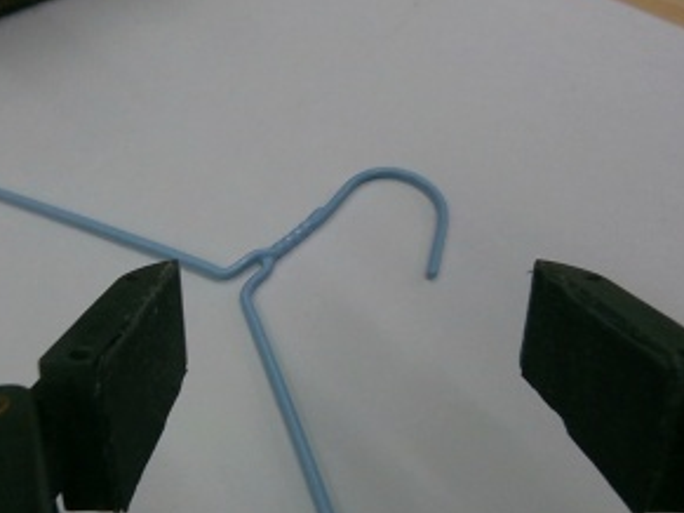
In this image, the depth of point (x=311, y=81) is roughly 28.0 cm.
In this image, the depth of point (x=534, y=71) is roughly 29.3 cm.
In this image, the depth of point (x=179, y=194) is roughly 22.9 cm.
